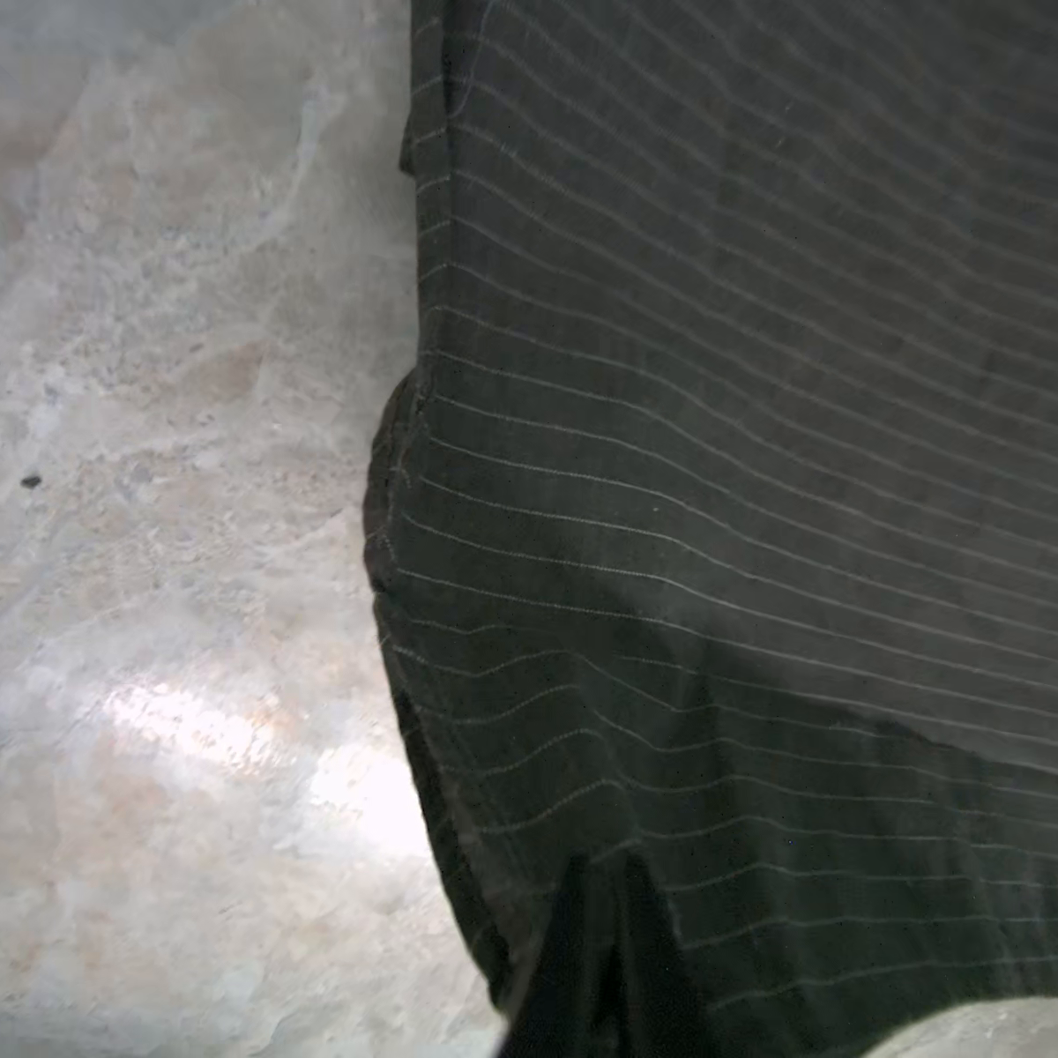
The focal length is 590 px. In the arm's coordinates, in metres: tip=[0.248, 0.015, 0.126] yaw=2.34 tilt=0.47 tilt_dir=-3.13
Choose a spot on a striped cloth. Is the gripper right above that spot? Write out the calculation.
Striped cloth: at (865, 459)
Where the gripper would land: (480, 656)
Error right in the image ≈ 0.152 m
Error up in the image ≈ 0.063 m
Image right, in the arm's axes = (cos(yaw), sin(yaw)) = (cos(2.34), sin(2.34)) = (-0.696, 0.718)
Image up, in the arm's axes = (-sin(yaw), cos(yaw)) = (-0.718, -0.696)
Move = error right * image right + error up * image up = 0.152 * (-0.696, 0.718) + 0.063 * (-0.718, -0.696) = (-0.151, 0.065) m
Goal = tip + move = (0.248, 0.015) + (-0.151, 0.065) = (0.097, 0.080) m
Distance to move = sqrt((-0.151)^2 + 0.065^2) = 0.164 m
Lined up (within 0.02 m)? 0.164 >= 0.02, so no
